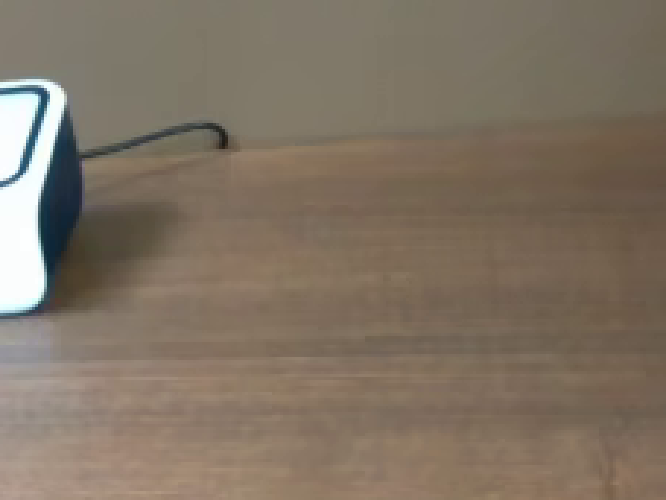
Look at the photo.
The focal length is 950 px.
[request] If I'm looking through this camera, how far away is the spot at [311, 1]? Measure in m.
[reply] Roughly 0.584 m from the viewpoint.
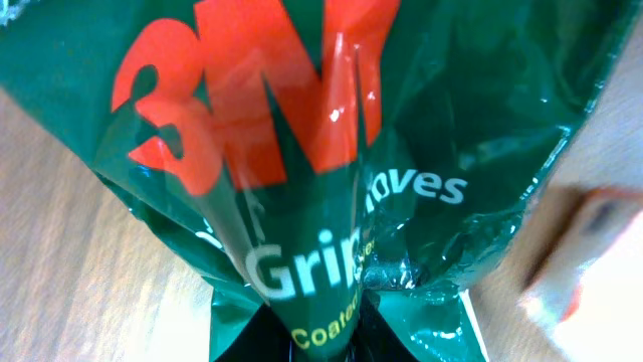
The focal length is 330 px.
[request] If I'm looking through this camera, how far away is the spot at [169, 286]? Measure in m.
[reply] Roughly 0.158 m from the viewpoint.
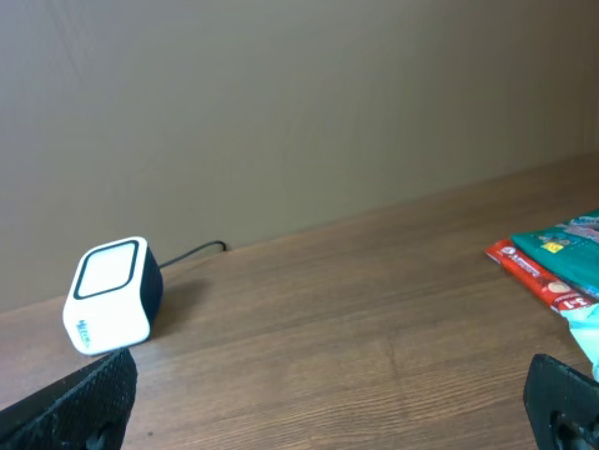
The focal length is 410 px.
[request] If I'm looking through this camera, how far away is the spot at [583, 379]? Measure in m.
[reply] Roughly 0.073 m from the viewpoint.
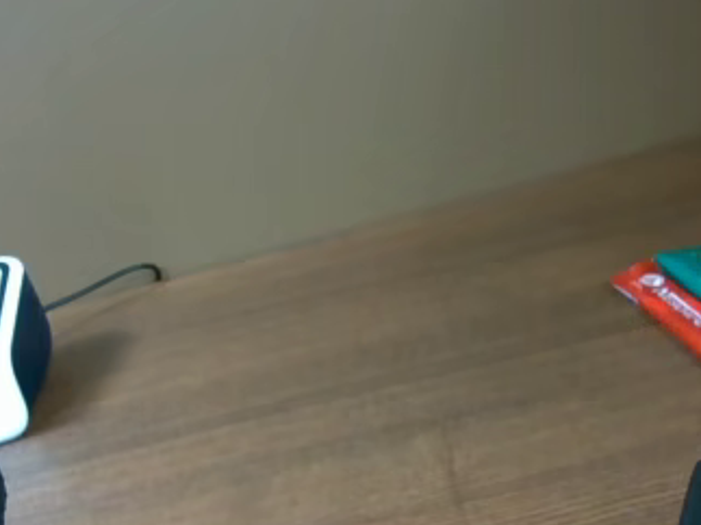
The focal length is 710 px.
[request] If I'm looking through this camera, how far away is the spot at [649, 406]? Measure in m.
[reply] Roughly 0.366 m from the viewpoint.
